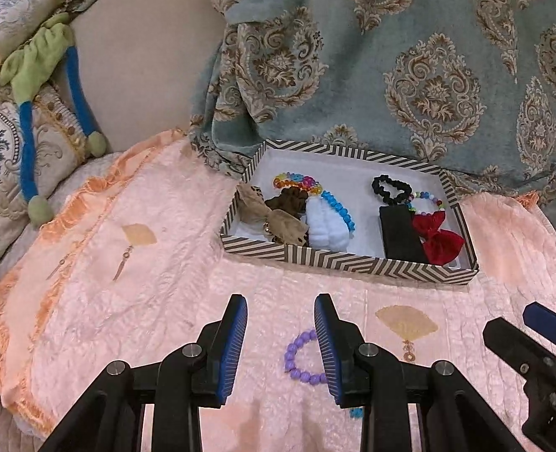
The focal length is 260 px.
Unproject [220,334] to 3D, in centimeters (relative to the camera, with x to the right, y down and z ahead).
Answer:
(-2.1, 3.9, 8.6)

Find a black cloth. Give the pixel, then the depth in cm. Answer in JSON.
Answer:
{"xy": [401, 234], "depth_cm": 29.6}

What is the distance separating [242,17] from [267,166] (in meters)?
0.276

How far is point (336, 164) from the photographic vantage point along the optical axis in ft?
1.413

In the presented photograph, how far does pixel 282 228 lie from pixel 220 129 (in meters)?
0.260

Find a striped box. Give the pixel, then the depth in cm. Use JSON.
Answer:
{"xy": [344, 265], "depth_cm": 28.5}

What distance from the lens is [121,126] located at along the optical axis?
0.580 m

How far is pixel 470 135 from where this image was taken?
1.226 feet

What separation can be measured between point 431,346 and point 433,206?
0.240 m

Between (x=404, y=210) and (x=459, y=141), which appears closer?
(x=404, y=210)

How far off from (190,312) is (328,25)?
0.476m

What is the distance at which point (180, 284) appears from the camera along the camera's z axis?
10.55 inches

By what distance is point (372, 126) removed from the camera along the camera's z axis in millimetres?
413

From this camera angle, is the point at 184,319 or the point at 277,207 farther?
the point at 277,207

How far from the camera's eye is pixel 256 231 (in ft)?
1.113

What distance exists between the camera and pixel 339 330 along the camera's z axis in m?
0.089

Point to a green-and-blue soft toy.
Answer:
(38, 62)

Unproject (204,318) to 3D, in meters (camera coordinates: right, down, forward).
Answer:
(-0.076, 0.095, 0.246)

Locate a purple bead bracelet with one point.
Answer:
(290,362)

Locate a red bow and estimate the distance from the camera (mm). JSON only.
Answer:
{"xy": [438, 239], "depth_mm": 294}

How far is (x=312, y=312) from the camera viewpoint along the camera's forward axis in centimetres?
25.5
